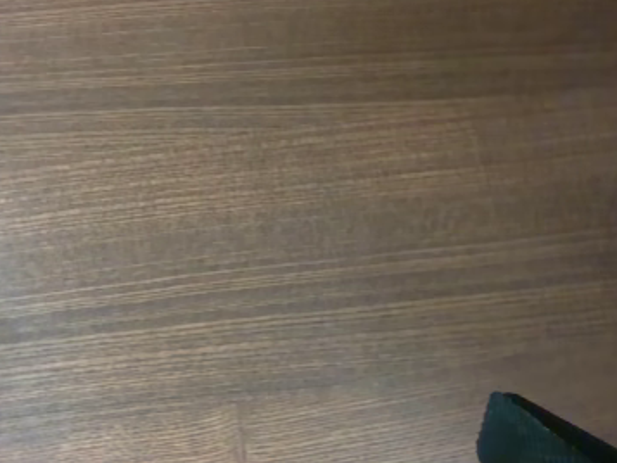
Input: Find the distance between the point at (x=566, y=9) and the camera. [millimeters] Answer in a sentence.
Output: It's 397 millimeters away.
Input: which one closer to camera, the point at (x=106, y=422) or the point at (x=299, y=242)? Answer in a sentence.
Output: The point at (x=106, y=422) is closer to the camera.
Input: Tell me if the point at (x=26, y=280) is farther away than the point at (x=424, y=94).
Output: no
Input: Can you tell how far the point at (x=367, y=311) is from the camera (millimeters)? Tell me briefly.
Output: About 325 millimeters from the camera.
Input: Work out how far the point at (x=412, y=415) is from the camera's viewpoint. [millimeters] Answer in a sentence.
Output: The camera is 320 millimeters from the point at (x=412, y=415).
